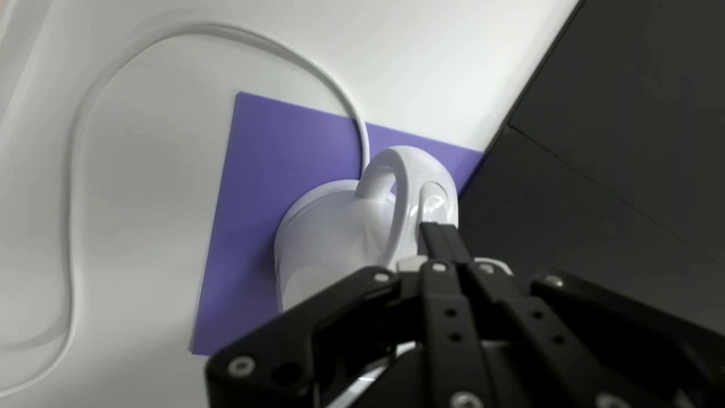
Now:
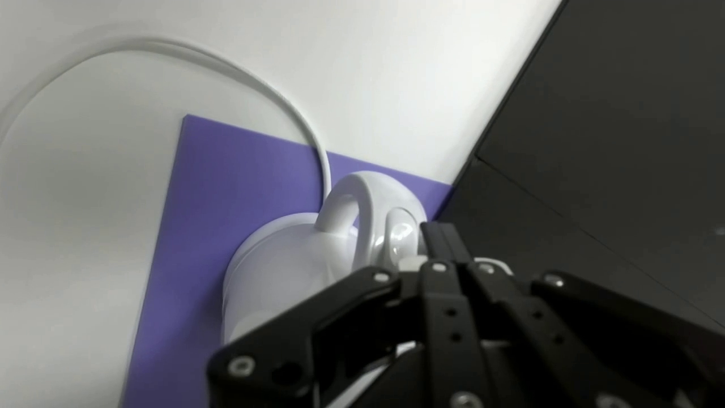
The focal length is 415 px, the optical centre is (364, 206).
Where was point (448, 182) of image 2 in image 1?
[481, 150]
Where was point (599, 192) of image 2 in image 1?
[632, 157]
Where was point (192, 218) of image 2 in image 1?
[246, 186]
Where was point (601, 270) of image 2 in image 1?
[631, 233]
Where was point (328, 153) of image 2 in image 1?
[367, 124]
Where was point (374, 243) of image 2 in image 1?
[409, 213]
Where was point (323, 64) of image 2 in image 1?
[362, 40]
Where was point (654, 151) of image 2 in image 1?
[692, 116]
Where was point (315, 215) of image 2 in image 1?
[355, 182]
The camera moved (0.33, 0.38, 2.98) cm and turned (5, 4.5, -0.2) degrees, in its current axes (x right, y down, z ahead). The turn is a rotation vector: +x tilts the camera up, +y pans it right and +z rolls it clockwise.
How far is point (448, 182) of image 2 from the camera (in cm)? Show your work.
Same point in image 1: (481, 150)
Lens distortion: small
With the camera's turn undone = (481, 150) rotated by (-5, -4.5, 0.2) degrees = (446, 188)
Disparity in y = 188 - 182 = 6 px, too small to triangulate
Estimated depth ≈ 37.6 cm
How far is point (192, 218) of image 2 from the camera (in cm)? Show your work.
Same point in image 1: (246, 186)
Lens distortion: small
With the camera's turn undone = (246, 186) rotated by (-5, -4.5, 0.2) degrees = (210, 222)
Disparity in x = 210 - 192 = 18 px
Pixels from centre = 210 - 364 = -154 px
Depth = (focal length · move right - pixels from centre · move ahead) / disparity = (415 · 0.33 - (-154) · 2.98) / 18 = (136.95 - (-458.92)) / 18 = 595.87 / 18 = 33.1 cm
